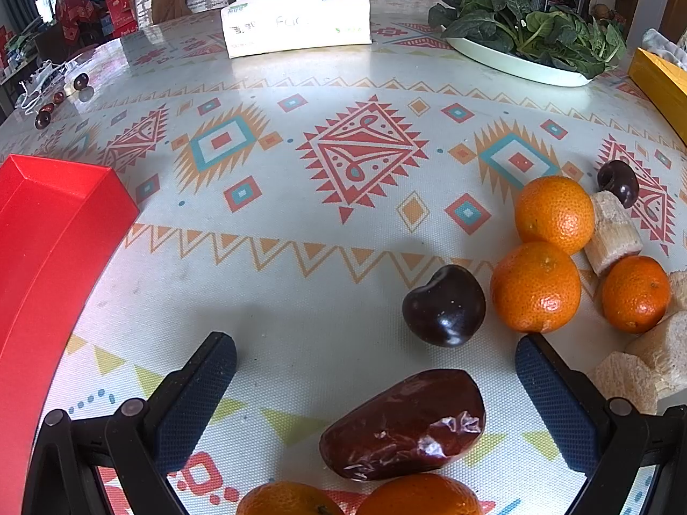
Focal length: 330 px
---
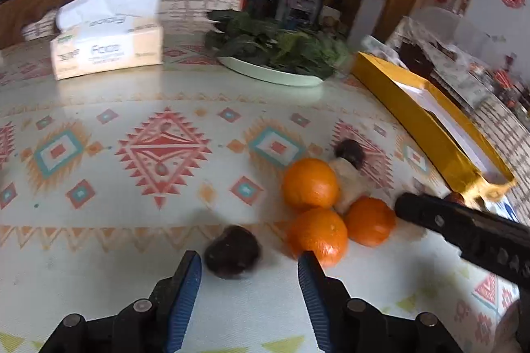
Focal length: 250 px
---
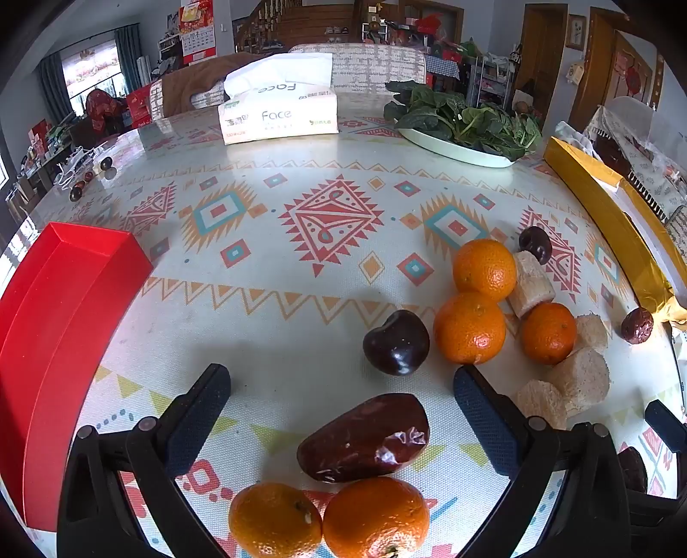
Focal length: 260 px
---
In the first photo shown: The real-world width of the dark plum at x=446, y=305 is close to 2.7 centimetres.
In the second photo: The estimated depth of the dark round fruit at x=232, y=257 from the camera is 11.4 centimetres.
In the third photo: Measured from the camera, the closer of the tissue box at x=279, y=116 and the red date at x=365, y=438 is the red date.
